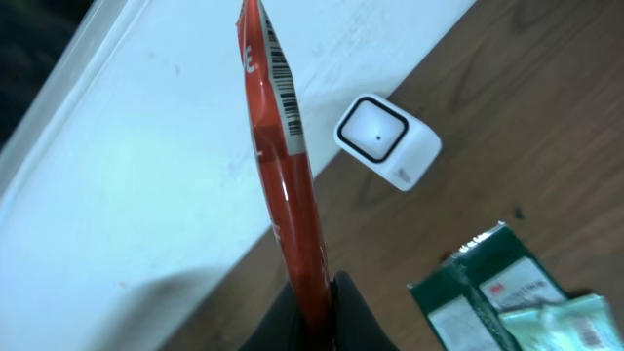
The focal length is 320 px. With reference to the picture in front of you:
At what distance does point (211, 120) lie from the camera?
1.395 feet

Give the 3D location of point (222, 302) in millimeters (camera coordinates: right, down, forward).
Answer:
(-177, 245, 612)

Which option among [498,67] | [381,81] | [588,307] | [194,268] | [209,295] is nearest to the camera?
[588,307]

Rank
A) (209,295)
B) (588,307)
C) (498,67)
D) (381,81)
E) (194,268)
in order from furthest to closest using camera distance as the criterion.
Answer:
(209,295), (194,268), (381,81), (498,67), (588,307)

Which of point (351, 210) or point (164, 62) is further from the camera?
point (351, 210)

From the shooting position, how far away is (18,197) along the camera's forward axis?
1.224ft

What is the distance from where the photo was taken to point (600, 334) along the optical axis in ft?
0.896

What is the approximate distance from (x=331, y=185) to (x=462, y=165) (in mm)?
210

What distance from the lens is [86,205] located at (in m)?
0.419

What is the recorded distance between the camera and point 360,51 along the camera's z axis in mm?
459

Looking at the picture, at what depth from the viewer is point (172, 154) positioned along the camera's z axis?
0.430 meters

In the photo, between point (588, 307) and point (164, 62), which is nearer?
point (588, 307)

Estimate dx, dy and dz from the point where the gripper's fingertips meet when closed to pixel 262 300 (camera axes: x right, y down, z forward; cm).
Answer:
(-8.9, 18.4, 45.7)

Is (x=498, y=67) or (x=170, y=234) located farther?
(x=170, y=234)

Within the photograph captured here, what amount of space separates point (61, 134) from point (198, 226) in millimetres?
242

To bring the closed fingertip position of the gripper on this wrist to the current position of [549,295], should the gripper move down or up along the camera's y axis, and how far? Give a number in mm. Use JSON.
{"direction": "down", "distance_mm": 86}

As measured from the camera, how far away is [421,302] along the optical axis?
38.9cm

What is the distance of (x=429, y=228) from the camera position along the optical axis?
16.48 inches

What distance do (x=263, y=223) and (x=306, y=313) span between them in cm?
54.1

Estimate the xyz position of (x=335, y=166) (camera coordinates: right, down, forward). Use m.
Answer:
(0.038, -0.018, 0.553)

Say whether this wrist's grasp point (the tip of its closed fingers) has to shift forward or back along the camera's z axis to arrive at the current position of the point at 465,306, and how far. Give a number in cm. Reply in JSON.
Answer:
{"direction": "forward", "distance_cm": 25.7}

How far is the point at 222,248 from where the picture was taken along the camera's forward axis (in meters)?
0.596

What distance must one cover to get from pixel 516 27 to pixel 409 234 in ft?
1.069

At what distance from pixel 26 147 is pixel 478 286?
1.715 ft

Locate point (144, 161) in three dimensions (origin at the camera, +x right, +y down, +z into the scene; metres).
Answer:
(-0.225, -0.020, 0.419)

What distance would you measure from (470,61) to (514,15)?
8.4 cm

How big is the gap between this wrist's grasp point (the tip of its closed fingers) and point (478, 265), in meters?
0.335
